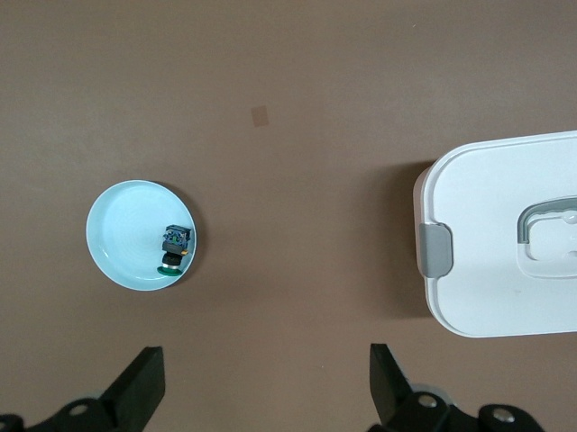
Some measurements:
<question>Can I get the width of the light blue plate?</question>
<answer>The estimated width of the light blue plate is 188 mm.</answer>
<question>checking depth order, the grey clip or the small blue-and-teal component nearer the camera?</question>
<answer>Checking the grey clip against the small blue-and-teal component, the one with less depth is the grey clip.</answer>
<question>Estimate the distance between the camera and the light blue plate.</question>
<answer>Along the camera's viewing axis, the light blue plate is 591 mm out.</answer>
